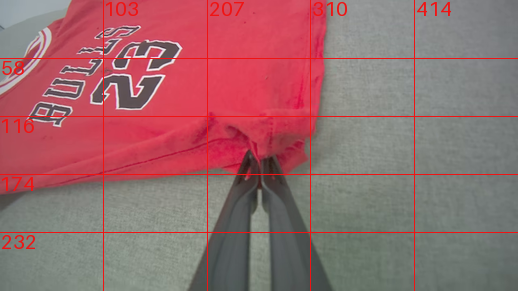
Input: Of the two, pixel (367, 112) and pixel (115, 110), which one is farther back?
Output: pixel (115, 110)
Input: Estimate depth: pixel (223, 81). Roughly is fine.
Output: 0.17 m
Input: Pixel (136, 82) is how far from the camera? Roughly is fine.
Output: 0.19 m
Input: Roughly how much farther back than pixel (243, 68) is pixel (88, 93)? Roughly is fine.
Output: 0.03 m
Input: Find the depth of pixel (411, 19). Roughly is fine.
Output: 0.18 m
